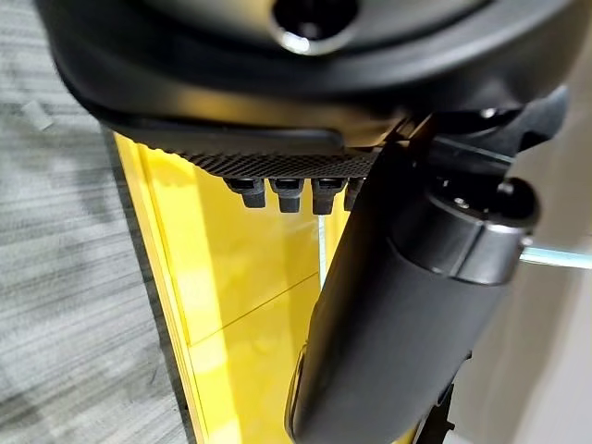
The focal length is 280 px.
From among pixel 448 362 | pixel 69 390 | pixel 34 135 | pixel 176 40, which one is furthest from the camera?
pixel 69 390

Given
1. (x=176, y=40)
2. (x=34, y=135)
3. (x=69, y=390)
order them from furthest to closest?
(x=69, y=390) → (x=34, y=135) → (x=176, y=40)

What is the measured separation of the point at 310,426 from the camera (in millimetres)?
93

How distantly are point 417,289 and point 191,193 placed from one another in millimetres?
501

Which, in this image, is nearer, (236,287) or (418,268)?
(418,268)

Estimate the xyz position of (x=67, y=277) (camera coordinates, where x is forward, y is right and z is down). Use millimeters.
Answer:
(532, -456, 82)

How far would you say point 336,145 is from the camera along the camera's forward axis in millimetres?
64

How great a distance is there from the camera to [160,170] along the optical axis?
0.448m

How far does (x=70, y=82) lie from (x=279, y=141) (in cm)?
3.9

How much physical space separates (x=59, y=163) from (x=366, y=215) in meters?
0.630

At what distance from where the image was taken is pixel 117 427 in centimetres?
65.8

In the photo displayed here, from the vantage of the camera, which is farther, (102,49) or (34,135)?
(34,135)

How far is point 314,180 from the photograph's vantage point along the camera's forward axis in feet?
0.520

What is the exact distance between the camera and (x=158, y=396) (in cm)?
72.9

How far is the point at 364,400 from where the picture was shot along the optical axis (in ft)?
0.262

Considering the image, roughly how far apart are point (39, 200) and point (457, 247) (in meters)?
0.651

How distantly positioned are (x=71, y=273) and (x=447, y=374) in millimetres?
672

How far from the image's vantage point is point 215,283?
1.906ft

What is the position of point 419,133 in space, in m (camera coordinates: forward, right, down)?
(0.060, 0.024, -0.022)

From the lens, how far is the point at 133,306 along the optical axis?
63.7 centimetres

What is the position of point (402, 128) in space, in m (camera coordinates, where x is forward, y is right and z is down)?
(0.058, 0.019, -0.022)

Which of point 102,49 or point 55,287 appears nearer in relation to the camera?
point 102,49

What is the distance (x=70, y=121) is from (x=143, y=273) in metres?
0.327
